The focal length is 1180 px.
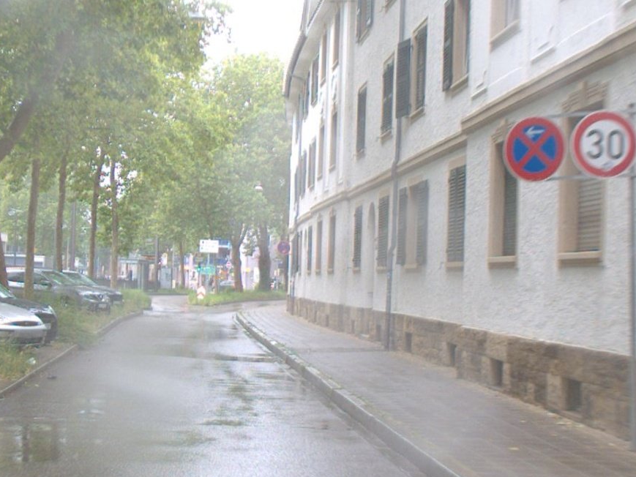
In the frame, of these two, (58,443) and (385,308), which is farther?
(385,308)

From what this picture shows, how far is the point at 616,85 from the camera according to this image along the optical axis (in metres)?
12.6

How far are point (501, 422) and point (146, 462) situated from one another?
400 centimetres

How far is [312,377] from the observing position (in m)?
19.6

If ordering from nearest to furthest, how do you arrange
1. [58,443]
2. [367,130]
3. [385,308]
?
1. [58,443]
2. [385,308]
3. [367,130]

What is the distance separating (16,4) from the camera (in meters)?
28.2

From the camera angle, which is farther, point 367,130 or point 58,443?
point 367,130

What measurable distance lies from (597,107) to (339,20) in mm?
23959

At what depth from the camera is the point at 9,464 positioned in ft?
29.3

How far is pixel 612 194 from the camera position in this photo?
1259cm

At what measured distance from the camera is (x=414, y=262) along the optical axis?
80.9 feet

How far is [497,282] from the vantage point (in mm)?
16795

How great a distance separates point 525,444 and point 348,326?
2214cm

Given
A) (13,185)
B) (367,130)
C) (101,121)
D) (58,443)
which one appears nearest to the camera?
(58,443)

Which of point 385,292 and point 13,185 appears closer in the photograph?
point 385,292

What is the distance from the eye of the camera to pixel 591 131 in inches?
434

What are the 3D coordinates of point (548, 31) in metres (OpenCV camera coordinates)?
(2.80, -2.41, 14.84)

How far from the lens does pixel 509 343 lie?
1581 centimetres

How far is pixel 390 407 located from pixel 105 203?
42941 millimetres

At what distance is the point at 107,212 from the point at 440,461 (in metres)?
55.3

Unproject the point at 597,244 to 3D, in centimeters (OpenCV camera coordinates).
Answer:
(294, 6, 1282)

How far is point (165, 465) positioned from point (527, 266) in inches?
292

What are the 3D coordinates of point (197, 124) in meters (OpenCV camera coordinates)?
(-5.35, -4.82, 52.33)
